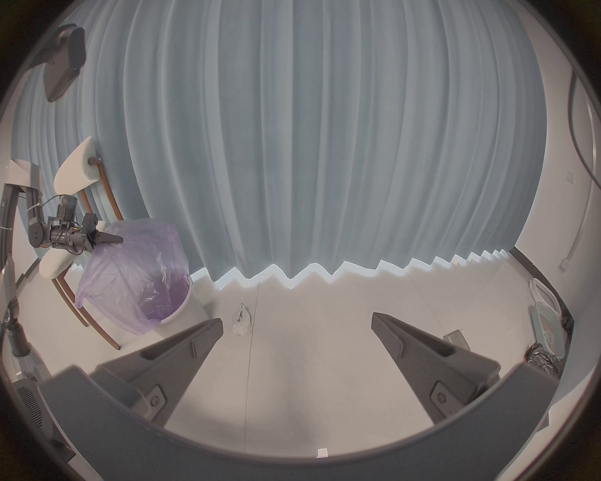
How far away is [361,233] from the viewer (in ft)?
2.297

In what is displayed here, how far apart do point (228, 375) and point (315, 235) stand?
1.999 feet

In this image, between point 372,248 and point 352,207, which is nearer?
point 352,207

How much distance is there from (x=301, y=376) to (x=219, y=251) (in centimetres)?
59.8

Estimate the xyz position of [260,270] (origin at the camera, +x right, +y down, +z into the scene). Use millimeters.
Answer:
(-193, 140, 764)

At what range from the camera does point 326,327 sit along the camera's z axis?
0.582m

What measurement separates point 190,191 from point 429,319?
110.0 cm

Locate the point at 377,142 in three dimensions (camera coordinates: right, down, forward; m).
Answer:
(0.252, -0.323, 0.453)

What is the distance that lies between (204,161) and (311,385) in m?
0.836

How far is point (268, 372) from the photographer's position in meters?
0.437

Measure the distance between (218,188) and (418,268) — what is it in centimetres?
110.8

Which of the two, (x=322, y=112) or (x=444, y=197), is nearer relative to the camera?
(x=322, y=112)

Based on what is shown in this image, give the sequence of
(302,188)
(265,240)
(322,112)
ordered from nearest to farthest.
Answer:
1. (322,112)
2. (302,188)
3. (265,240)

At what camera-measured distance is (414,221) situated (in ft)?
2.033

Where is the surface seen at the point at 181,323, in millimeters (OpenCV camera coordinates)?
(-349, 242, 376)

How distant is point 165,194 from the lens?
527mm

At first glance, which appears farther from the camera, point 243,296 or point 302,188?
point 243,296

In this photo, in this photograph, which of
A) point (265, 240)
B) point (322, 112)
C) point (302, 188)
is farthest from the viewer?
point (265, 240)

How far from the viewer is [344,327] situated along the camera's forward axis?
0.577 meters

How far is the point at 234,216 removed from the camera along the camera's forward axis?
550 mm

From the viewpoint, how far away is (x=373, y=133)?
0.432 meters

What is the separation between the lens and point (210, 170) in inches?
20.62

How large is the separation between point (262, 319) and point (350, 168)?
0.643 meters
